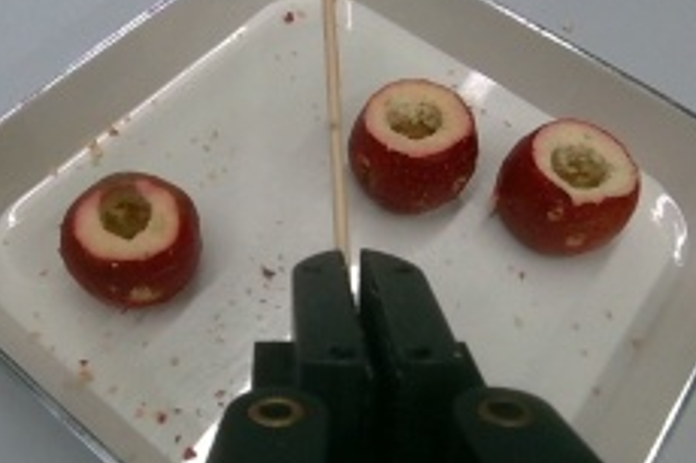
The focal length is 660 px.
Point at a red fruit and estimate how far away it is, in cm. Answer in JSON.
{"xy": [131, 225], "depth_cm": 13.9}
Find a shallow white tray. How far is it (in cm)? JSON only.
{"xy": [189, 104], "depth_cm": 17.4}
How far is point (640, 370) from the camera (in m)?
0.14
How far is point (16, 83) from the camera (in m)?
0.18
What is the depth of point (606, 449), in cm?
13.6
